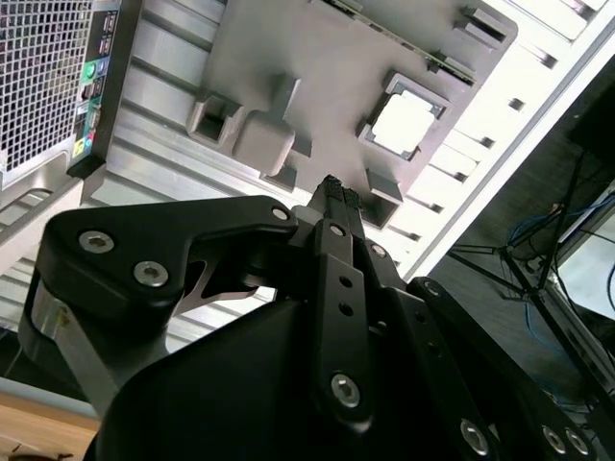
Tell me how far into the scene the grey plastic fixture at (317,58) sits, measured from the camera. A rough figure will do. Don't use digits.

Three hundred seventeen millimetres.

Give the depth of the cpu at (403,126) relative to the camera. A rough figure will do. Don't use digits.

Three hundred twenty-nine millimetres.

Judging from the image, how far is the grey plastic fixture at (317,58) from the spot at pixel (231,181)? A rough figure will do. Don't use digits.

One hundred forty-five millimetres.

